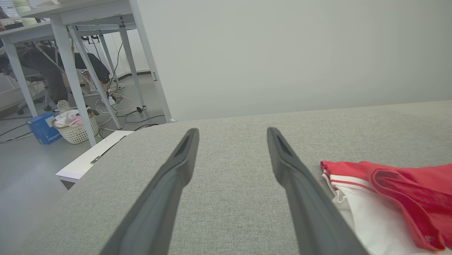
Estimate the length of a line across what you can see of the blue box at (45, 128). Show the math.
Actual span: about 22.4 cm
Edge pixels: (38, 115), (52, 142)
Apparent span = sqrt((52 - 38)^2 + (142 - 115)^2) = 30 px
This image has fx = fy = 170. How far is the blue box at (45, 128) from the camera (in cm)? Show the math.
Depth = focal length * actual span / apparent span = 170 * 22.4 / 30 = 126.9 cm
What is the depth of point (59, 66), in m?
1.848
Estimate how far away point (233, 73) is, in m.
0.646
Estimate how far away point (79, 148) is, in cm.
120.0
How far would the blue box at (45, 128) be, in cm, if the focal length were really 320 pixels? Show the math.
Depth = focal length * actual span / apparent span = 320 * 22.4 / 30 = 238.9 cm
